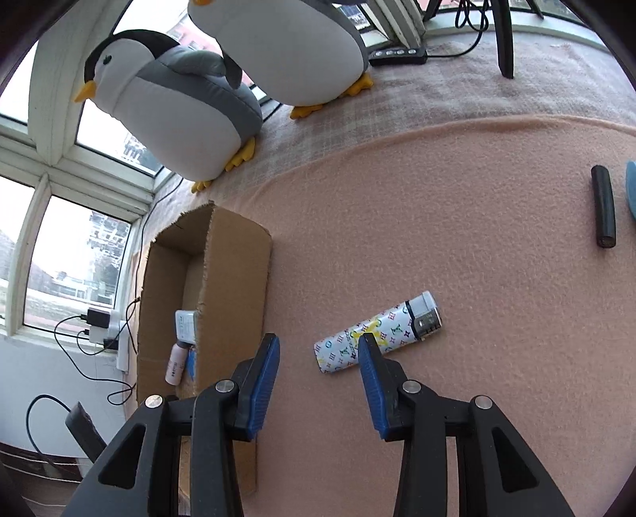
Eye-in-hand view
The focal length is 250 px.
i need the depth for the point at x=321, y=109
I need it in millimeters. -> 231 mm
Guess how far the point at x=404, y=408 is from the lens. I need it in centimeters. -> 6.7 cm
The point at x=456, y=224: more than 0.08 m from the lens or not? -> yes
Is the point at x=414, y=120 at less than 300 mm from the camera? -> yes
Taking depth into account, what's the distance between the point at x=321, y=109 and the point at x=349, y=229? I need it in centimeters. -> 16.5 cm
